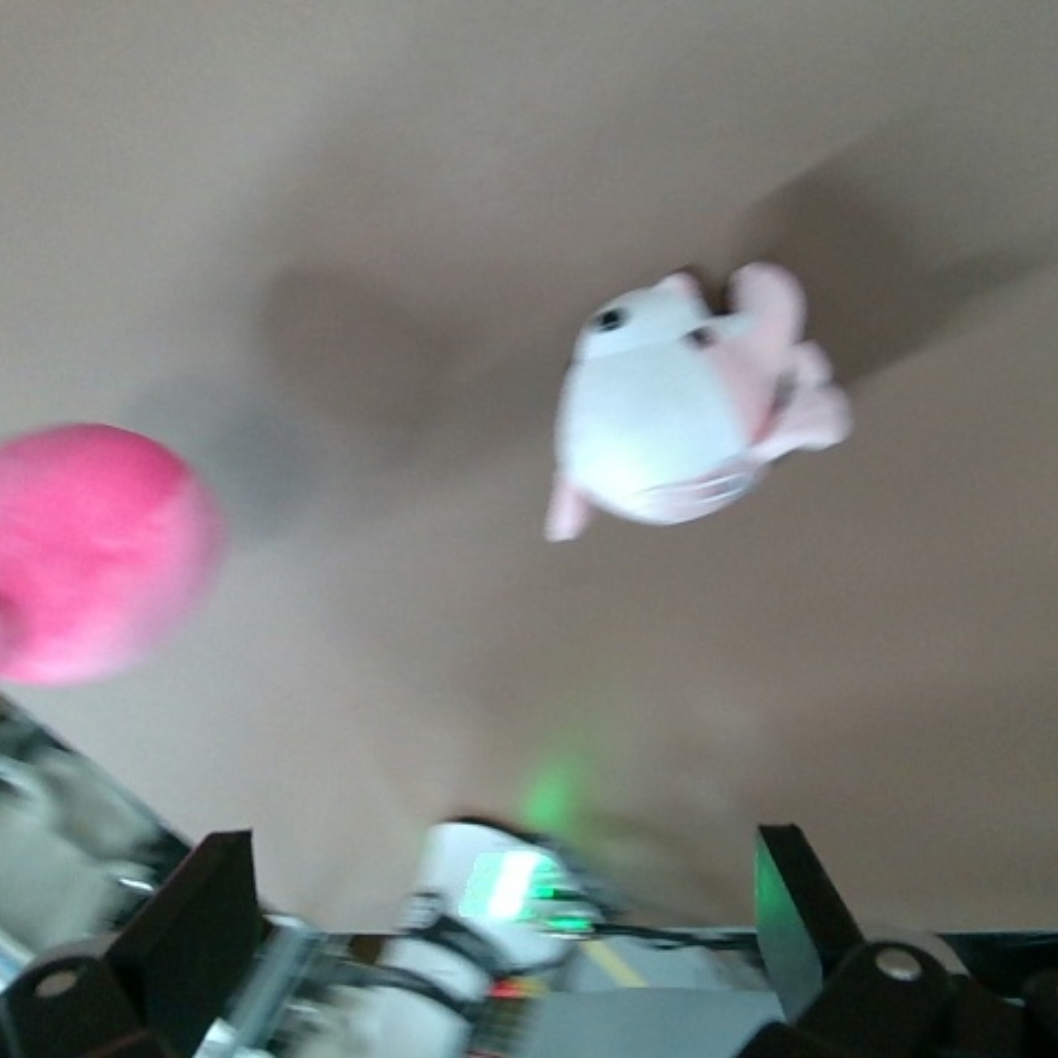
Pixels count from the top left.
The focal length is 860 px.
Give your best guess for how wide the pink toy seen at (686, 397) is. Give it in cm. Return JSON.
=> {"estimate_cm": 11.0}
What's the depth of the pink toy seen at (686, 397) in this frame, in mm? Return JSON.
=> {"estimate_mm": 383}
